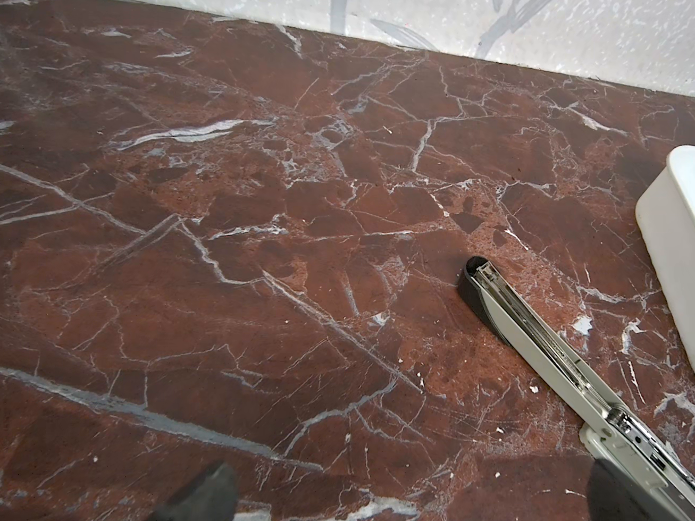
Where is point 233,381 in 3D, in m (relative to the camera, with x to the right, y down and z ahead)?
(-0.068, 0.072, 0.238)

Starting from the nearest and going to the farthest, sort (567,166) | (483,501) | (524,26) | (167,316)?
(483,501), (167,316), (567,166), (524,26)

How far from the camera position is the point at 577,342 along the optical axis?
26.3 centimetres

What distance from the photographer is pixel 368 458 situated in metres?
0.216

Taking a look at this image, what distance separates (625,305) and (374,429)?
24.9cm

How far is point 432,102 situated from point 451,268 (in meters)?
0.214

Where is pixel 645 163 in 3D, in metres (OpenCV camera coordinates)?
(0.374, -0.115, 0.395)

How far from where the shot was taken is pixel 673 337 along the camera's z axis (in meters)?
0.269

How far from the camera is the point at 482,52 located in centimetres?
50.6

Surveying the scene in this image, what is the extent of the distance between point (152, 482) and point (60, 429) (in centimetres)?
5.8

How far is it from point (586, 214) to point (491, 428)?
0.244m

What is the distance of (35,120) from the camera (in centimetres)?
34.1

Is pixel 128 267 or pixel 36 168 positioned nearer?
pixel 128 267

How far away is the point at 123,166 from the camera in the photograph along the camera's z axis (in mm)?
323

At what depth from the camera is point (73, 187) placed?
1.012 feet

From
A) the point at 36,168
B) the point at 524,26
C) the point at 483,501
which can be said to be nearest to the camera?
the point at 483,501

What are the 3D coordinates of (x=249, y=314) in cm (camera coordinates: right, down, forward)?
(-6.4, 3.6, 26.2)

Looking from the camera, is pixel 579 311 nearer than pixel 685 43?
Yes

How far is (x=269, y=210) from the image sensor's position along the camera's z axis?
0.311 meters

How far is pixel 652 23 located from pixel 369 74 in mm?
434

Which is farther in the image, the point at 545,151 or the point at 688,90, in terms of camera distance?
the point at 688,90

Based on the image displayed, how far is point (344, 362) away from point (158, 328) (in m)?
0.120

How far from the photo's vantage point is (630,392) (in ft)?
0.795
